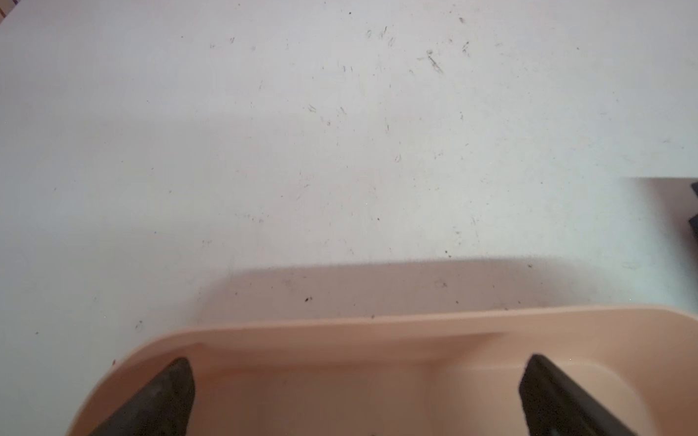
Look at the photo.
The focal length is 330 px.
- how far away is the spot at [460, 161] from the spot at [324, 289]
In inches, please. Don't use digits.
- four inches
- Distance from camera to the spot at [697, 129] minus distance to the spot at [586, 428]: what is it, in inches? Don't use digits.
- four inches
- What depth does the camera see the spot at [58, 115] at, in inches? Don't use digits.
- eight inches
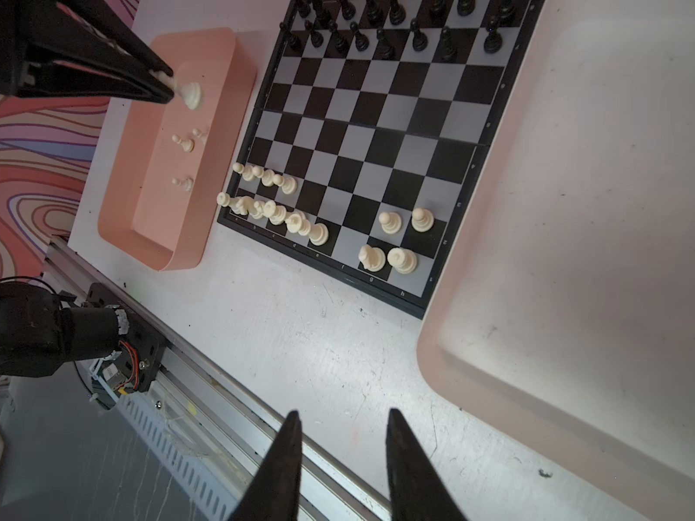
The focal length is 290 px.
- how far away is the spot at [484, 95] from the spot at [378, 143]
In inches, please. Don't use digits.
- three inches
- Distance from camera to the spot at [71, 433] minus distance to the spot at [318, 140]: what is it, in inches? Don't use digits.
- six inches
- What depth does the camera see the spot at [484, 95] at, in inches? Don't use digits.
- eight inches
